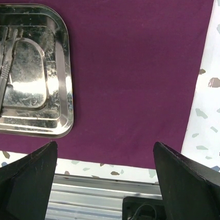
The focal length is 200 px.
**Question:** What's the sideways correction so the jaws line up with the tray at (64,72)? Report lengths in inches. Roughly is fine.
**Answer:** left by 2 inches

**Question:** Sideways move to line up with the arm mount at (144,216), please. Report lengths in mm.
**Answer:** right by 63 millimeters

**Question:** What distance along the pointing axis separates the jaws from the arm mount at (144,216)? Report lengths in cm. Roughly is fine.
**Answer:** roughly 1 centimeter

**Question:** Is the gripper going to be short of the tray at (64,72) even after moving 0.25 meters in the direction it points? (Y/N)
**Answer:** N

